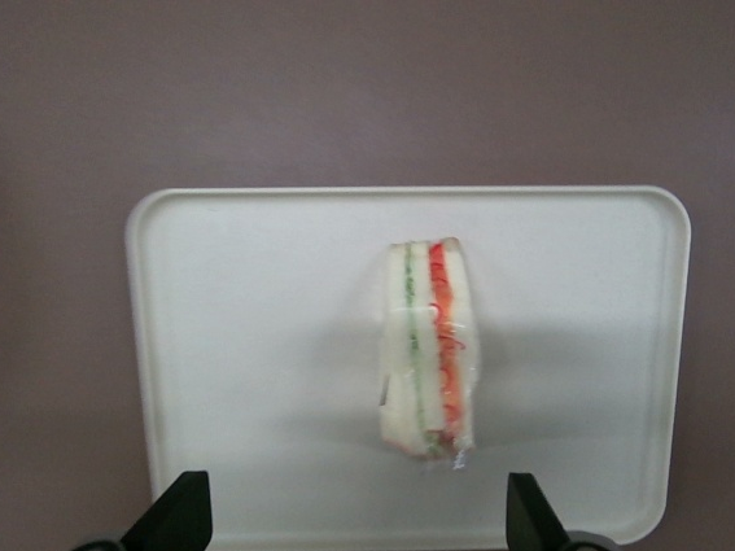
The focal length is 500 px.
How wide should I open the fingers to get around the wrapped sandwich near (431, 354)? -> I'd put it at 6.2 cm.
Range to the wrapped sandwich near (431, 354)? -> 31.8 cm or so.
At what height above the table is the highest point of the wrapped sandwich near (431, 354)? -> Its top is 4.4 cm up.
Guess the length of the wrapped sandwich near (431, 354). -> Best guess, 14.4 cm.
